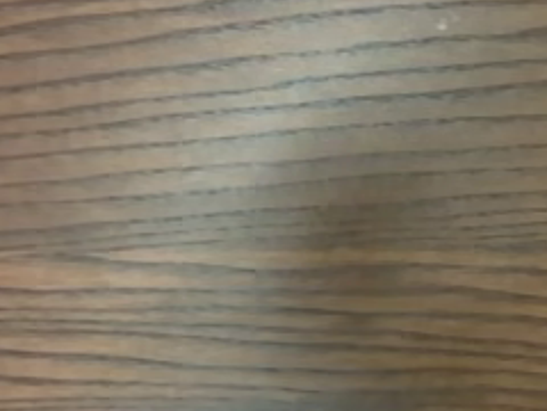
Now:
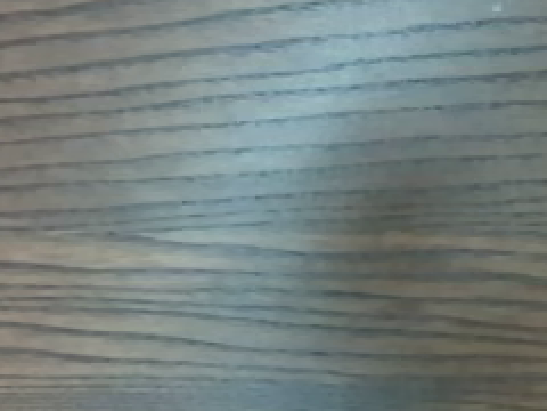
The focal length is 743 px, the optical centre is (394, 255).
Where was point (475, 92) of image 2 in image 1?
[422, 108]
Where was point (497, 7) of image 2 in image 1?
[442, 25]
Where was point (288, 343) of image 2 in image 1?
[241, 360]
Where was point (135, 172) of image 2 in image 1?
[83, 192]
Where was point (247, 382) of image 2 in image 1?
[200, 400]
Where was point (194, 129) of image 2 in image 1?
[142, 147]
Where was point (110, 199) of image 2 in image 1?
[57, 219]
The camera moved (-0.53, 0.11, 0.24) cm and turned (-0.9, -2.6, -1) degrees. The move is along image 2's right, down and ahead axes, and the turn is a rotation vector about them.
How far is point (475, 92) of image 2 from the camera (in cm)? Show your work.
In image 1: (422, 108)
Lens distortion: small
Without the rotation = (422, 108) rotated by (0.9, 2.6, 1) degrees = (459, 96)
Disparity in x = 459 - 475 = -16 px
Pixels from centre = 459 - 394 = 65 px
Depth = (focal length * move right - pixels from centre * move ahead) / disparity = (743 * (-0.53) - 65 * 0.24) / (-16) = (-393.79 - 15.6) / (-16) = -409.39 / (-16) = 25.6 cm
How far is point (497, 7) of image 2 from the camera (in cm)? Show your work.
In image 1: (442, 25)
Lens distortion: small
Without the rotation = (442, 25) rotated by (0.9, 2.6, 1) degrees = (480, 12)
Disparity in x = 480 - 497 = -17 px
Pixels from centre = 480 - 394 = 86 px
Depth = (focal length * move right - pixels from centre * move ahead) / disparity = (743 * (-0.53) - 86 * 0.24) / (-17) = (-393.79 - 20.64) / (-17) = -414.43 / (-17) = 24.4 cm
